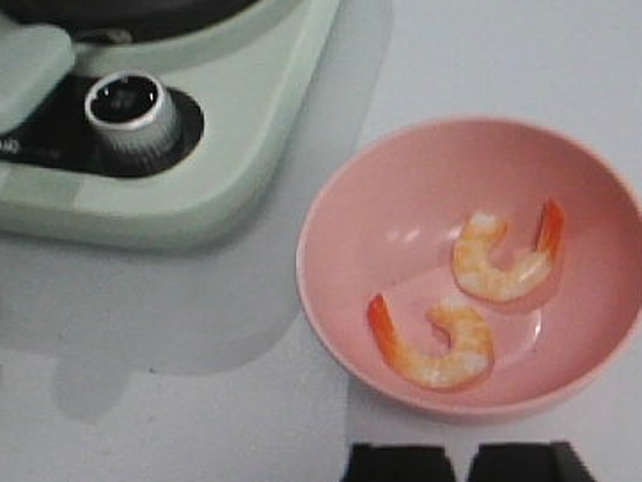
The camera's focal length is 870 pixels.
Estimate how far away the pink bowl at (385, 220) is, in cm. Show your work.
Actual size ≈ 12.8 cm
Edge pixels: (362, 378), (589, 151)
Size in pixels = √((589 - 362)² + (378 - 151)²) = 321 px
Depth = focal length × actual size / size in pixels = 870 × 12.8 / 321 = 34.7 cm
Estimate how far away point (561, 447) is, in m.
0.11
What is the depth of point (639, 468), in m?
0.34
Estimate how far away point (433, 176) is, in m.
0.37
